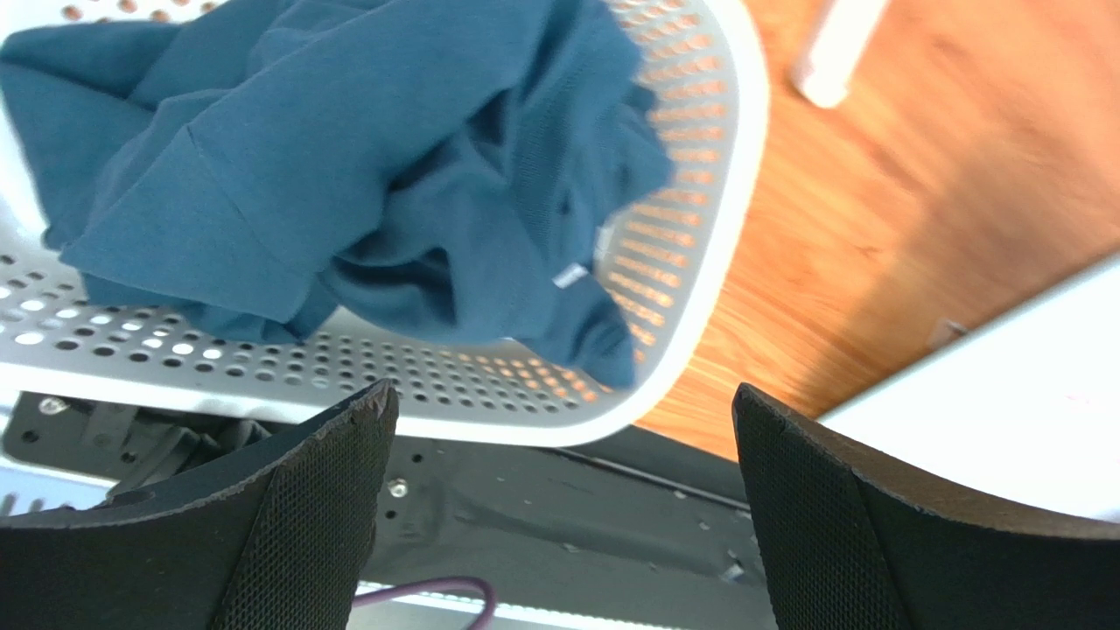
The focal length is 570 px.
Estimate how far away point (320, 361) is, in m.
0.281
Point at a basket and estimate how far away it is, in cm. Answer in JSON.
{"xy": [717, 262], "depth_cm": 30.3}
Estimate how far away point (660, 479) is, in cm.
44.3
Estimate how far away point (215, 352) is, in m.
0.258
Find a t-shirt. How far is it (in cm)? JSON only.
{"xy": [341, 171], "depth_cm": 20.7}
